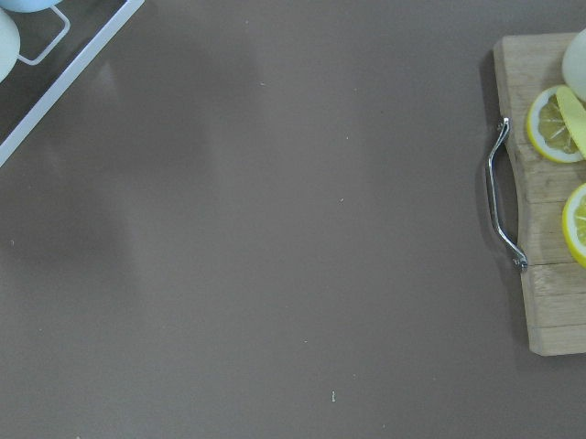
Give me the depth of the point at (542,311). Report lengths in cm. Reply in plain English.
The camera sees the point at (542,311) at a depth of 30 cm.

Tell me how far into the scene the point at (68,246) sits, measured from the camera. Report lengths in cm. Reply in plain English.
The point at (68,246) sits 32 cm from the camera.

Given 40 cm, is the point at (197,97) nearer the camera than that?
yes

